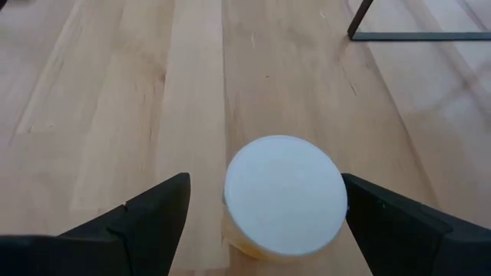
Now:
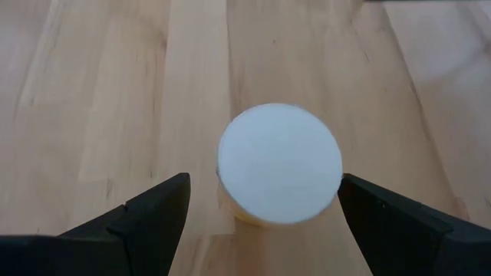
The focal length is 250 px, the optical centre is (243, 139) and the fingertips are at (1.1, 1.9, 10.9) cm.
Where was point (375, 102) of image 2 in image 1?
[365, 133]
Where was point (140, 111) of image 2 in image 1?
[137, 140]
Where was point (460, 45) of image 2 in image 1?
[441, 82]
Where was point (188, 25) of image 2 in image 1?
[186, 61]
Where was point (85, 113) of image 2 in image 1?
[82, 141]
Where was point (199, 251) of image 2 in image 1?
out of view
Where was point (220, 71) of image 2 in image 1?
[216, 103]
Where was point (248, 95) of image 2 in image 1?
[243, 125]
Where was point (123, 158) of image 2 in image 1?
[118, 185]
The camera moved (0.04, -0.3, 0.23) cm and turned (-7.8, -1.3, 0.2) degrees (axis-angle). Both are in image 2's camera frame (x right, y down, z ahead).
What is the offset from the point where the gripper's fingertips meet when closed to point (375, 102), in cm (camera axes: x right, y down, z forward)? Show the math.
Same point in image 1: (365, 133)
Lens distortion: small
Without the rotation = (365, 133) rotated by (7.8, 1.3, -0.2) degrees = (374, 98)
Parallax in y = 98 - 102 = -4 px, too small to triangulate
Estimated depth: about 17.7 cm
Right of the camera: about 9.5 cm
Down from the camera: about -2.7 cm
From the fingertips = (right, down, depth) - fingertips = (9.5, -2.7, 17.7) - (1.1, 1.9, 10.9) = (8.4, -4.6, 6.8) cm
Between the fingers? no
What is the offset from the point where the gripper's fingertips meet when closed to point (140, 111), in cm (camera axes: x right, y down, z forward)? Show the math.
Same point in image 1: (137, 140)
Lens distortion: small
Without the rotation = (137, 140) rotated by (7.8, 1.3, -0.2) degrees = (143, 106)
Parallax in y = 106 - 111 = -5 px, too small to triangulate
Estimated depth: about 16.3 cm
Right of the camera = (x - centre x) * depth / focal length = (140 - 243) * 16.3 / 250 = -6.7 cm
Down from the camera = (y - centre y) * depth / focal length = (111 - 139) * 16.3 / 250 = -1.8 cm
From the fingertips = (right, down, depth) - fingertips = (-6.7, -1.8, 16.3) - (1.1, 1.9, 10.9) = (-7.8, -3.7, 5.4) cm
Between the fingers? no
